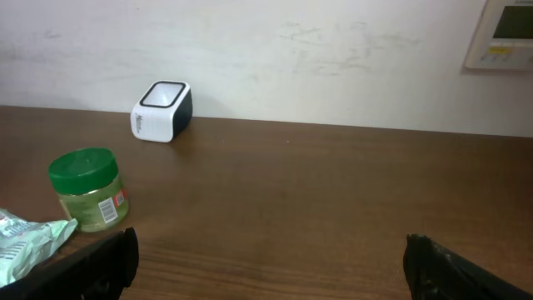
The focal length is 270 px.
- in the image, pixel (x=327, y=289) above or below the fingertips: Below
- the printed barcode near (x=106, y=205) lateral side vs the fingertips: Left
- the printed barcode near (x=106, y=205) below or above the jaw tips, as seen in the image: Above
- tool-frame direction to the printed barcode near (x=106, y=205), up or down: Down
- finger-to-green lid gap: 11.0 in
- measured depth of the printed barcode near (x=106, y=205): 12.4 in
